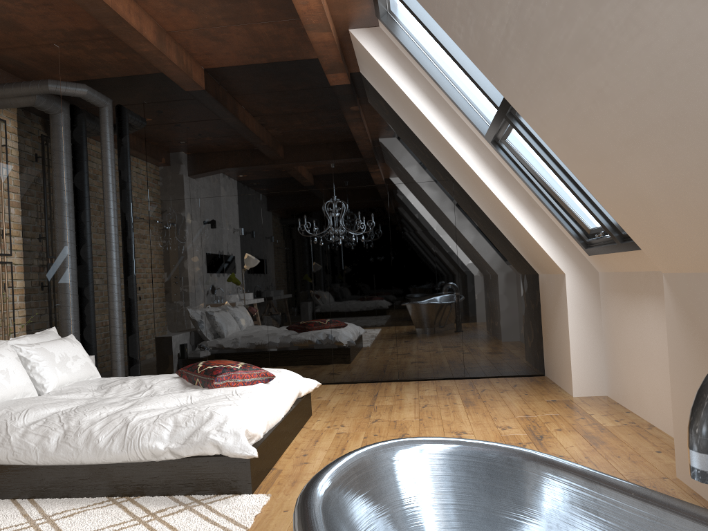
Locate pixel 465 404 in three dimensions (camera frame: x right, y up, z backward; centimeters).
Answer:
(90, -112, -494)

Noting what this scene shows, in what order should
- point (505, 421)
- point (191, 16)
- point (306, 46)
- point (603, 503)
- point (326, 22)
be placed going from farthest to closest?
point (306, 46)
point (191, 16)
point (326, 22)
point (505, 421)
point (603, 503)

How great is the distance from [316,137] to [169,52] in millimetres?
1623

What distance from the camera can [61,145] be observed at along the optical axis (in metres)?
5.65

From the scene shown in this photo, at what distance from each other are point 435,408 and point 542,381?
1.44 metres

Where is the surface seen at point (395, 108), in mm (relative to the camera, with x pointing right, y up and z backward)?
(410, 1568, -6113)

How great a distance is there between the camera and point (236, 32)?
5.58 metres

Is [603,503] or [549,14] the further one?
[549,14]

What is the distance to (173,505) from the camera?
296 cm

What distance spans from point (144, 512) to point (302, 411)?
1.70 m

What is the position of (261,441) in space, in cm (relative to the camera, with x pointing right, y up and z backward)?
(-51, -96, -335)

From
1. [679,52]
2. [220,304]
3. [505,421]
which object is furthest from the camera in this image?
[220,304]

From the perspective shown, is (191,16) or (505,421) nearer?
(505,421)

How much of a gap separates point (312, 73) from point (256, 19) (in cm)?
112

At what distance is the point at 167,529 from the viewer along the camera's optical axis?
105 inches

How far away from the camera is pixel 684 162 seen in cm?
206

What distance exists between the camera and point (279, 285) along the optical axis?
6352mm

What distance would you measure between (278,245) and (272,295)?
521 mm

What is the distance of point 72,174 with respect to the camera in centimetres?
660

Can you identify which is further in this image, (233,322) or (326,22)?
(233,322)

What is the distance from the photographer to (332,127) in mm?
6322

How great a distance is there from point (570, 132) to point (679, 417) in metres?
1.46

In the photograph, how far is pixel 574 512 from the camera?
145 cm
